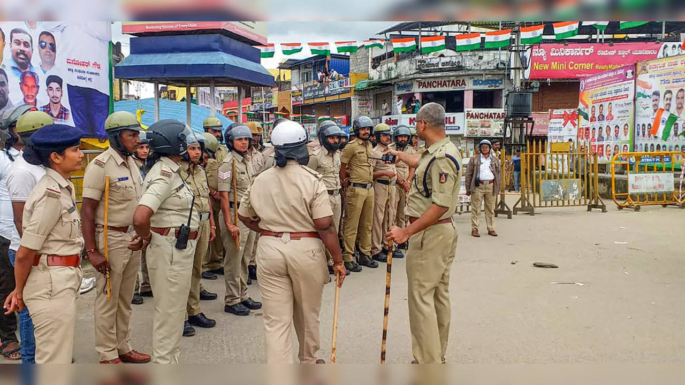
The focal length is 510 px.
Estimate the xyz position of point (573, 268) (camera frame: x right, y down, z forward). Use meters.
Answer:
(3.41, 1.12, 7.48)

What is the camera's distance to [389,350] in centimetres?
454

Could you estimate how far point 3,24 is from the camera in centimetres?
571

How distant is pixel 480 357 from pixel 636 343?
59.9 inches

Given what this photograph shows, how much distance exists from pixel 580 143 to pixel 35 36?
1789 centimetres

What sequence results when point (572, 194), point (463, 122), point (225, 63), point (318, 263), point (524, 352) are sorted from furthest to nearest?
point (463, 122) → point (572, 194) → point (225, 63) → point (524, 352) → point (318, 263)

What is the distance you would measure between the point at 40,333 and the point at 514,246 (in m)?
7.94

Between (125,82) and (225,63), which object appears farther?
(125,82)

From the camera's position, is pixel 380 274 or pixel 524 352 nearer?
pixel 524 352

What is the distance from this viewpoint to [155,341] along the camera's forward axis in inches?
144

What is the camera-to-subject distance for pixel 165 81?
38.1 feet

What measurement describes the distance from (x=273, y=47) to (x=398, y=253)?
59.0 feet

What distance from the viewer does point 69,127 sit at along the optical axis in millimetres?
3129

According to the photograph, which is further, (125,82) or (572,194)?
(125,82)

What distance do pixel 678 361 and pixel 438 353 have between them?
7.06 feet

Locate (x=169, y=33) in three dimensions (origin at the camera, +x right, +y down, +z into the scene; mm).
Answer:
(-3457, -3169, 10125)

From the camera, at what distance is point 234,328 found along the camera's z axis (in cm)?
506

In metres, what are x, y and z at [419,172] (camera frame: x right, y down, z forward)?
(0.59, -0.16, 3.92)

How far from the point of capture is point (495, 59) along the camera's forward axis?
29531 millimetres

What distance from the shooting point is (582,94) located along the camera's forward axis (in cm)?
1936

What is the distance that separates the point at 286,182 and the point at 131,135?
150 centimetres

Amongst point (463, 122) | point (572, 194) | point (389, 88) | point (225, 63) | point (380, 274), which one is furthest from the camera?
point (389, 88)

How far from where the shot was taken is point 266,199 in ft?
11.3
